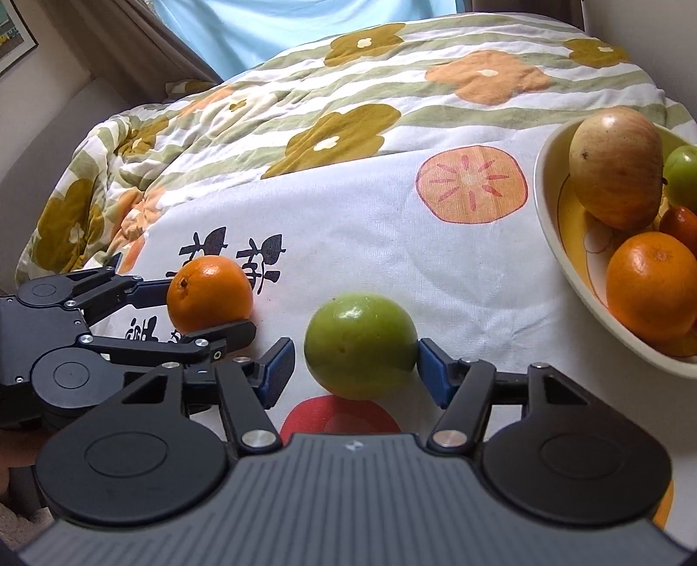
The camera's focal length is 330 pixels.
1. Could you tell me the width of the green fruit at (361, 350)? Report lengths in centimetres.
Probably around 4.6 cm.
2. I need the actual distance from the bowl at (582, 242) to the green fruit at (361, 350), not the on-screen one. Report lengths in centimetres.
I'd say 15.0 cm.
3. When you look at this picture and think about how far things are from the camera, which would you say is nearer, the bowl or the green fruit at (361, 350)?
The green fruit, it seems.
